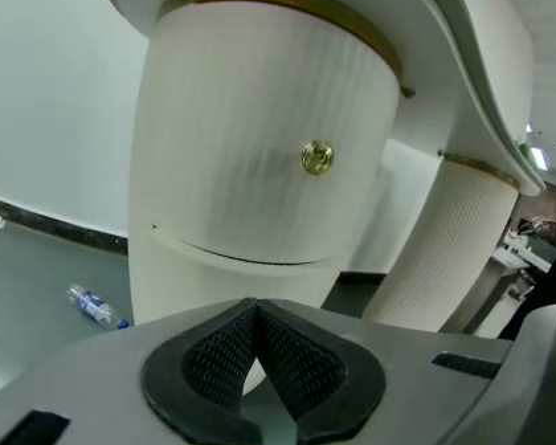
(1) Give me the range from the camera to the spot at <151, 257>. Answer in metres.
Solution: About 0.194 m.
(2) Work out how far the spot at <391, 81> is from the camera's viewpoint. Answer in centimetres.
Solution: It's 14.9 cm away.
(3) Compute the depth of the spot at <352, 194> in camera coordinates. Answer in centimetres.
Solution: 18.7 cm from the camera.
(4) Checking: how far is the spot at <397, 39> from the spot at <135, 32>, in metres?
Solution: Somewhere around 0.760 m.
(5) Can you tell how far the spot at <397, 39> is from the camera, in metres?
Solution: Maybe 0.130 m.
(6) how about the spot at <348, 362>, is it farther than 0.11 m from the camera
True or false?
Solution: False.
